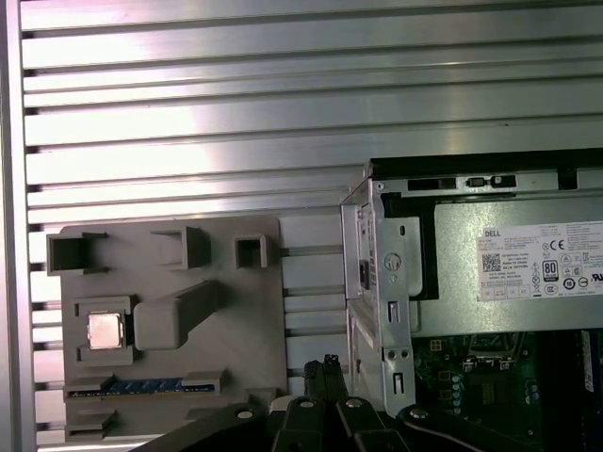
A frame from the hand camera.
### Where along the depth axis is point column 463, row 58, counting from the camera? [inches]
15.0

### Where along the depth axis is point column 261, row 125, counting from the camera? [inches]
14.9

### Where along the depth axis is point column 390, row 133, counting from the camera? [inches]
14.9

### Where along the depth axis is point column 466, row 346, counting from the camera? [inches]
13.7

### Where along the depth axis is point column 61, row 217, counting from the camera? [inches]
14.8

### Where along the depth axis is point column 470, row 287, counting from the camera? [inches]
8.4

